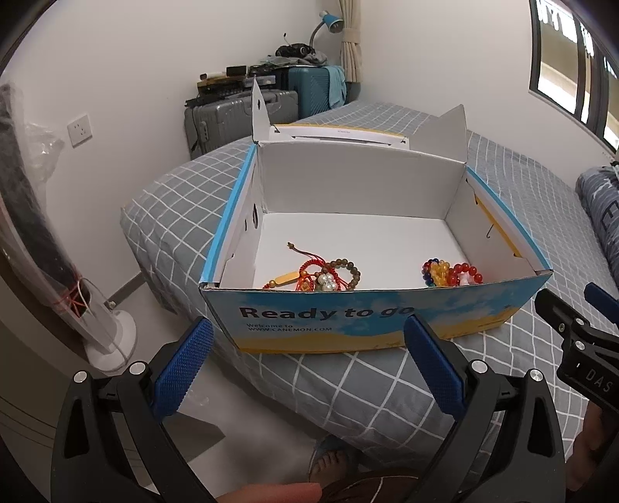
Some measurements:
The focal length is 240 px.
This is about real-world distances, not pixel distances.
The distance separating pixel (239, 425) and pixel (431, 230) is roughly 746mm.
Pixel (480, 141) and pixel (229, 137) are 1147mm apart.
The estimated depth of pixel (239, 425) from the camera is 580mm.
